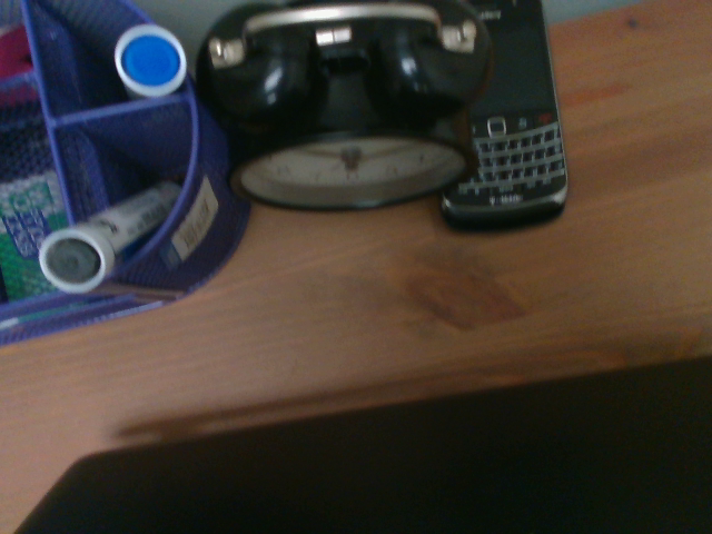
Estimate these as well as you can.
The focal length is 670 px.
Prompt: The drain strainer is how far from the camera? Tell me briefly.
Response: The camera can't see the drain strainer from here.

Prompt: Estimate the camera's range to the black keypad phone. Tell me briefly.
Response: It's 0.298 meters away.

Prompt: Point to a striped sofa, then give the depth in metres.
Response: I can't find the striped sofa in this picture.

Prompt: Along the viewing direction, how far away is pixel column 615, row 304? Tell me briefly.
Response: Pixel column 615, row 304 sits about 0.306 meters away.

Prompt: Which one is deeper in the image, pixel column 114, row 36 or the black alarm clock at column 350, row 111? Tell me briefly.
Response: Pixel column 114, row 36 is further.

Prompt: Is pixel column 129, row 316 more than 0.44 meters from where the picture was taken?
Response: No

